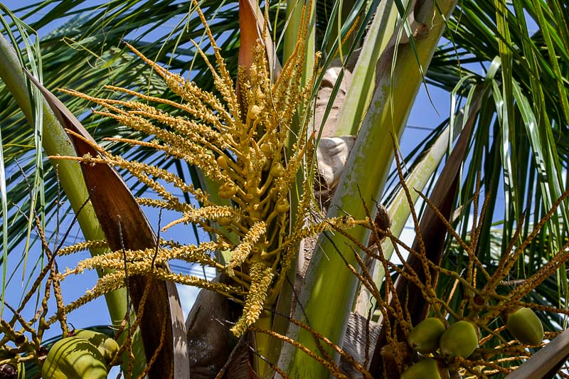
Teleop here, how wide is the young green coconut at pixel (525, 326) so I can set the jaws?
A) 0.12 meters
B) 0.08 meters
B
